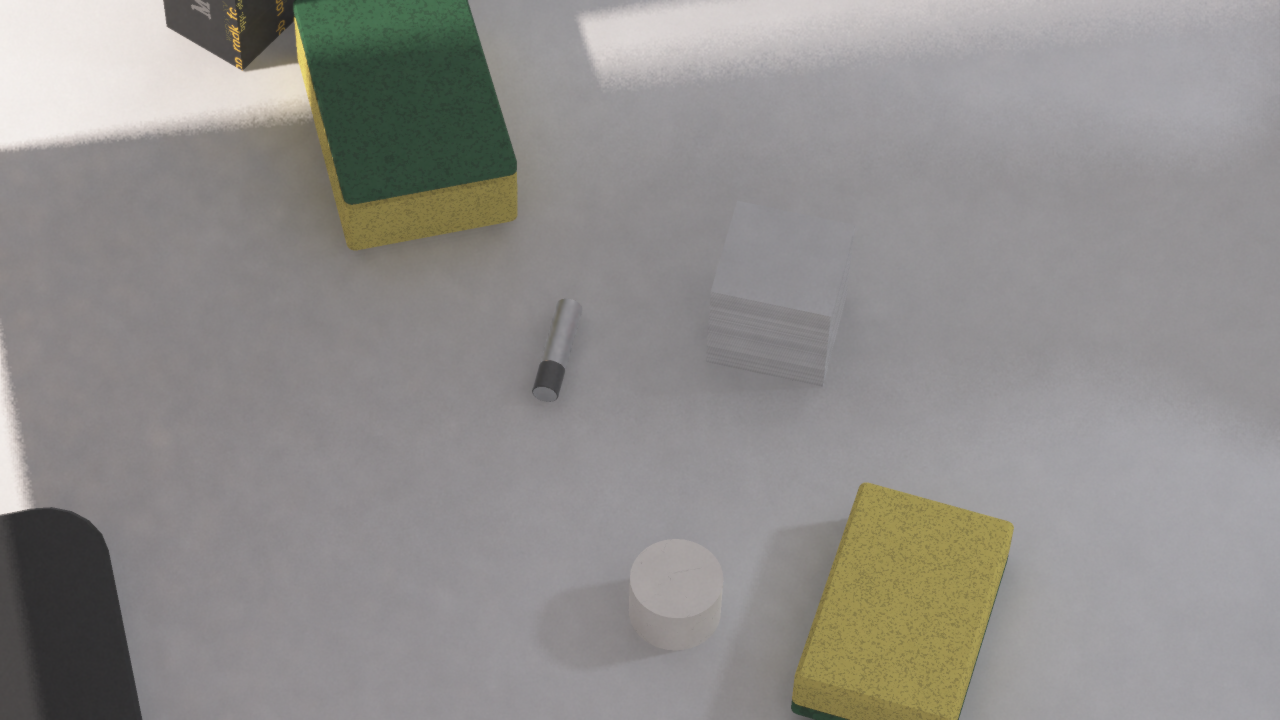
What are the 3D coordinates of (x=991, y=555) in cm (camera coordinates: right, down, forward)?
(13.0, 7.2, 129.0)

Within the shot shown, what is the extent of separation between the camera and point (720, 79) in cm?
145.5

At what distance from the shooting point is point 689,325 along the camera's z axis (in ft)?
4.527

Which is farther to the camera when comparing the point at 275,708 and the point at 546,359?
the point at 546,359

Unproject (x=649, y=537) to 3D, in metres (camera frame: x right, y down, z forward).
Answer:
(0.004, 0.067, 1.321)

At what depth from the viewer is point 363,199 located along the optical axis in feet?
4.496

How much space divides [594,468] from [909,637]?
0.148m

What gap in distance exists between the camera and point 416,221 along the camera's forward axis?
1.390 meters

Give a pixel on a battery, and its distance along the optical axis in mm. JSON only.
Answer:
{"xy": [557, 350], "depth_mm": 1358}

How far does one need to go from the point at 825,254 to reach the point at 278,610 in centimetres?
25.1

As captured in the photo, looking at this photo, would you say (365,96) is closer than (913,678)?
No

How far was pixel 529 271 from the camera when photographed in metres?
1.394

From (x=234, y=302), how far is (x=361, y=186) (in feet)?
0.228

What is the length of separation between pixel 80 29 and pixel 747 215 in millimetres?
309

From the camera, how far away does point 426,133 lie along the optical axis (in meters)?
1.387

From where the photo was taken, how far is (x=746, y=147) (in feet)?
4.705

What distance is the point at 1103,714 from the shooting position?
1280mm

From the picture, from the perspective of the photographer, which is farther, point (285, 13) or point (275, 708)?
point (285, 13)
